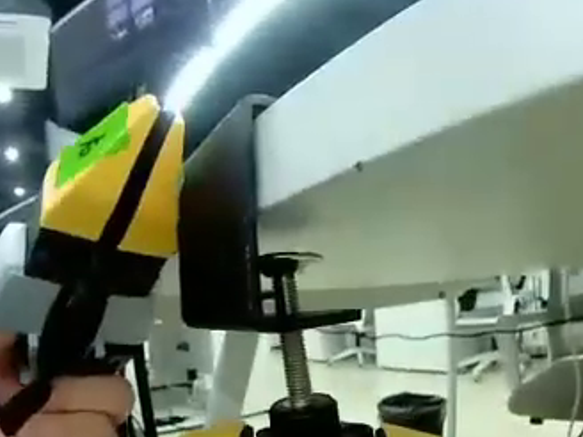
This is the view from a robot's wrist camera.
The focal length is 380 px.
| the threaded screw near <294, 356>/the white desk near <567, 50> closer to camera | white desk |
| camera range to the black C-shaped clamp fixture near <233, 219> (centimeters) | 8.8 |
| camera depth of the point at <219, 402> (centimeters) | 55.8 |
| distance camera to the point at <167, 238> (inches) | 4.9 |
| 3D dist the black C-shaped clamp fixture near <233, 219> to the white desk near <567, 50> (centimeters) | 7.5 |
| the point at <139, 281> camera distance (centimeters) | 13.1 |
